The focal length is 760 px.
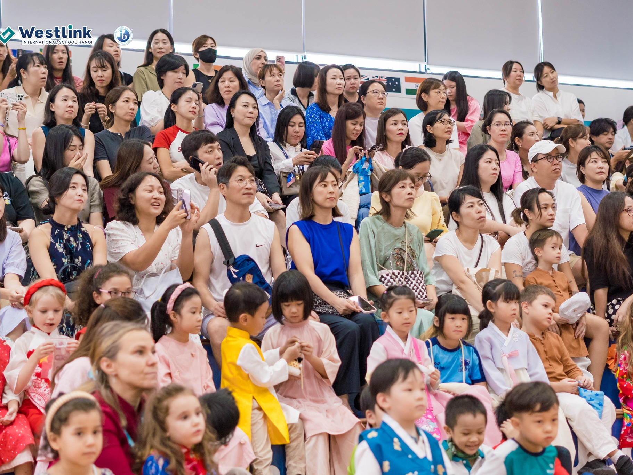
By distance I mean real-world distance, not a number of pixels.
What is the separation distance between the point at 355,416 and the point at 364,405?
2.15ft

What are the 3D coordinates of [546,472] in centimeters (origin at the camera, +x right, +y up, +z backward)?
(82, -84, -272)

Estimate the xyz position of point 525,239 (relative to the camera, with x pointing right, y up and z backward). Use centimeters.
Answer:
(131, -2, -478)

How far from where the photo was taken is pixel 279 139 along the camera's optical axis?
5660mm

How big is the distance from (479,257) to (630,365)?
1.03 metres

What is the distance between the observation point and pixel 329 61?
9.13m

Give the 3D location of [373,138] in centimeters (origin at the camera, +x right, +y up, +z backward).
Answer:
(47, 82, -627)

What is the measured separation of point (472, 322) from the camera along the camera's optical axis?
4281 millimetres

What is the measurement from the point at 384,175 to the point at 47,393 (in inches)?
89.7

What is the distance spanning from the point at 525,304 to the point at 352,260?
38.5 inches

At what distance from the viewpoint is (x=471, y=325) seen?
14.0 ft

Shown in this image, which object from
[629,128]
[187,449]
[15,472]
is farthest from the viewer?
[629,128]

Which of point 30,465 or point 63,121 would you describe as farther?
point 63,121

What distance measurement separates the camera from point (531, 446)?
9.00 ft

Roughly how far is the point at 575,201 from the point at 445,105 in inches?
85.1

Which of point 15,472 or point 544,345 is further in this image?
point 544,345

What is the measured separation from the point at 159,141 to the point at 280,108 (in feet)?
4.54

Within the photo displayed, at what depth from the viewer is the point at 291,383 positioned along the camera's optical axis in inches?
143

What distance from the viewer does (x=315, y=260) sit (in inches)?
165

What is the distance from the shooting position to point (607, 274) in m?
4.75

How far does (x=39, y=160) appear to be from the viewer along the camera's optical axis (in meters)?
5.09

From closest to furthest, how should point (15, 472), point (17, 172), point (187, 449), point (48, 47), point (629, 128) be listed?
point (187, 449) < point (15, 472) < point (17, 172) < point (48, 47) < point (629, 128)

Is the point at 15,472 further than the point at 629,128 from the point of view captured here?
No
